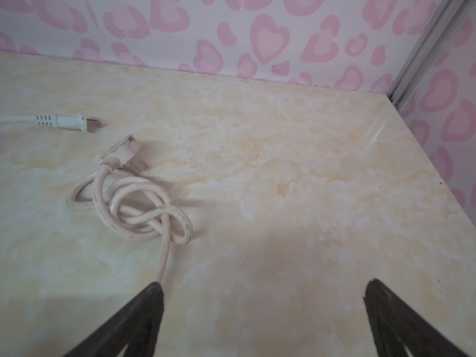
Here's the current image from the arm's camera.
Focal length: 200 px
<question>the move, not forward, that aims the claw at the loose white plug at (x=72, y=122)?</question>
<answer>left 229 millimeters and up 37 millimeters</answer>
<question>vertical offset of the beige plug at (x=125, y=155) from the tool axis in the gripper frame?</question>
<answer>up 16 millimeters</answer>
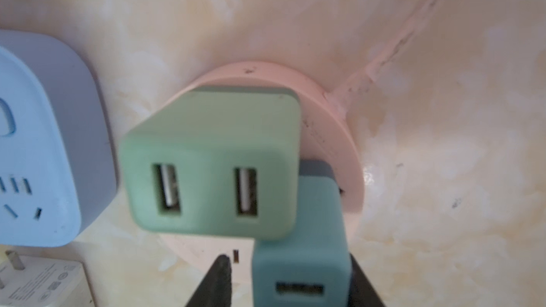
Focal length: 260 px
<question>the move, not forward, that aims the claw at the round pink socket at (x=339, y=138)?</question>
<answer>right 23 millimeters and up 37 millimeters</answer>
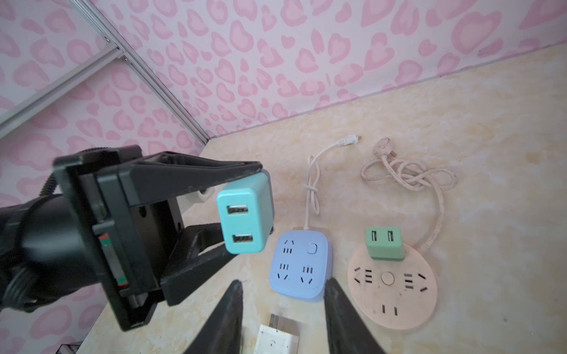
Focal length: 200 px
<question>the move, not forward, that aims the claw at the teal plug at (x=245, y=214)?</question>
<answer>left 20 millimeters and up 18 millimeters</answer>
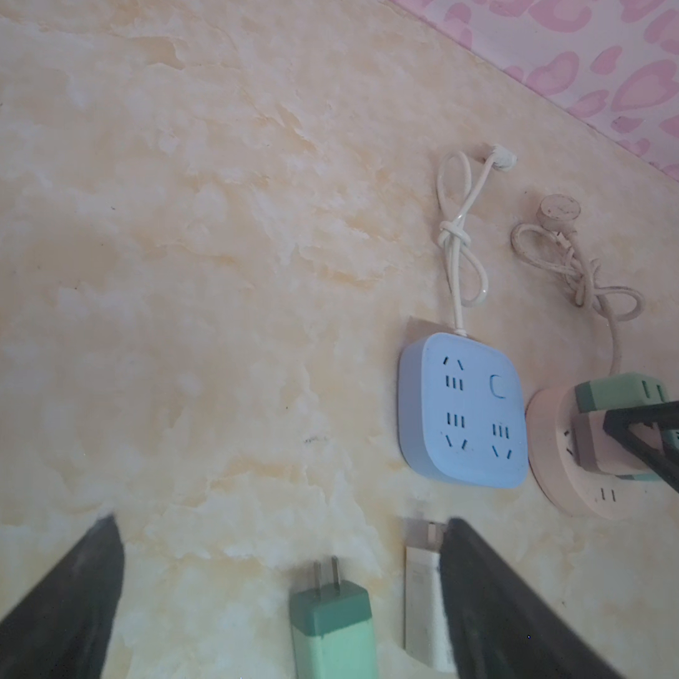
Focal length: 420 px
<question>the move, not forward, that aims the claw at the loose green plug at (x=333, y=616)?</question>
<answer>right 32 millimeters and down 155 millimeters</answer>
